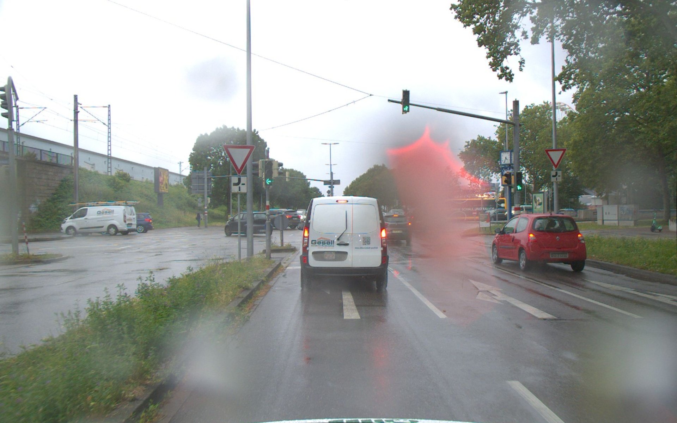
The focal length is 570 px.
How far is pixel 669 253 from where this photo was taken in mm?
15032

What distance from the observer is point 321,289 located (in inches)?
419

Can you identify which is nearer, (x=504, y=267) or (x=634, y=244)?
(x=504, y=267)

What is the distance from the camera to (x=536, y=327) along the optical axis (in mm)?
7576

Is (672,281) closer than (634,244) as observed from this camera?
Yes

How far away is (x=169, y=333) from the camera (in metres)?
5.27

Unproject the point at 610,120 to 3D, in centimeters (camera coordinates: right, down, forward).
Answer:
(2020, -634, 4312)

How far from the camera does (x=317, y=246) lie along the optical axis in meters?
10.6

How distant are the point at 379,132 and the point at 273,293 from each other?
11.5 ft

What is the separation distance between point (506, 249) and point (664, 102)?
3342cm

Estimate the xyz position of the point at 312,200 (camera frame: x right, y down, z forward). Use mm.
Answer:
(-600, -145, 10702)

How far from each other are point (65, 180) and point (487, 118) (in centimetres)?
4733

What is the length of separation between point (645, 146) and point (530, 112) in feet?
94.8

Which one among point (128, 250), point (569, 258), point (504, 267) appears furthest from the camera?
point (128, 250)

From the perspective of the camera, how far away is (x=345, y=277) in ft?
34.5

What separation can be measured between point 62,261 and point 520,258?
15719mm

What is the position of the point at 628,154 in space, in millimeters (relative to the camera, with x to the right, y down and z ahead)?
(21499, -3847, 43022)

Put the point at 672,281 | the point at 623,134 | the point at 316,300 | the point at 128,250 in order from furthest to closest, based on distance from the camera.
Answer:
the point at 623,134
the point at 128,250
the point at 672,281
the point at 316,300

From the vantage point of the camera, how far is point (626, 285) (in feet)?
39.3

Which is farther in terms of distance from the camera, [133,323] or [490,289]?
[490,289]

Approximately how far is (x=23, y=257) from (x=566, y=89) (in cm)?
1944

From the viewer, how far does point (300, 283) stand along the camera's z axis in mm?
10505

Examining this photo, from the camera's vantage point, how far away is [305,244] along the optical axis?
10.6m
